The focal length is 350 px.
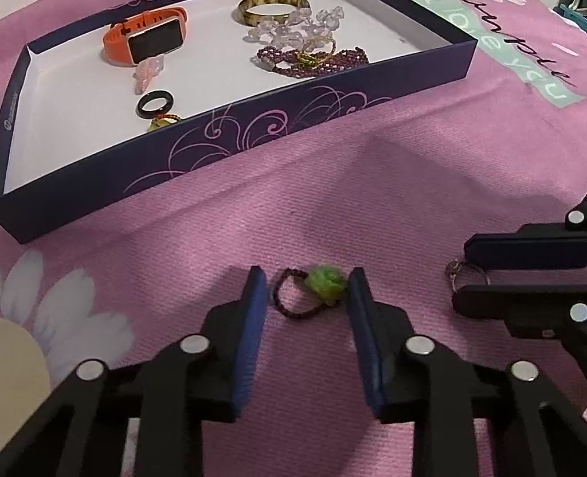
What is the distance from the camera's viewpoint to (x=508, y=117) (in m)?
0.189

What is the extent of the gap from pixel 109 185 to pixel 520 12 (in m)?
0.468

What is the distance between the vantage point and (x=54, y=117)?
0.183 metres

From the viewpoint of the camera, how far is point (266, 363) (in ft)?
0.385

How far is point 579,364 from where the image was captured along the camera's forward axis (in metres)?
0.080

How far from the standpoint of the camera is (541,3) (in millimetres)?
339

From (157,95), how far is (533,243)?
209 mm

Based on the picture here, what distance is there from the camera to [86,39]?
0.719ft

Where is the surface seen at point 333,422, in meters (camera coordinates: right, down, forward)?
(0.013, 0.062, 0.106)

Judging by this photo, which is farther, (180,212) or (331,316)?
(180,212)

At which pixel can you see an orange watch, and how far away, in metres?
[146, 39], 0.199 metres

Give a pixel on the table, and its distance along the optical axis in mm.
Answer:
[418,186], 159 mm

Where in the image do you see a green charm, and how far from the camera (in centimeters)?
(310, 292), 13.2 centimeters

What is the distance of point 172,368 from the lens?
0.242ft

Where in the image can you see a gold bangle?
(272, 7)

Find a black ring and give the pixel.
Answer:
(156,102)

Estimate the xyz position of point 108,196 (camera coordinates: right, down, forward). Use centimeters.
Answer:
(-8.5, -1.7, 14.6)

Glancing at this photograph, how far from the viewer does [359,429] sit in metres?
0.105

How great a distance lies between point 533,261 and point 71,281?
18.9 centimetres

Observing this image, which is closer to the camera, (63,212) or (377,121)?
(63,212)

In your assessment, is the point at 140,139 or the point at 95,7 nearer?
the point at 140,139

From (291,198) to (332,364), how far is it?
0.073 m

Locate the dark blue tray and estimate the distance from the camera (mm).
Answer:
[244,140], 163 mm
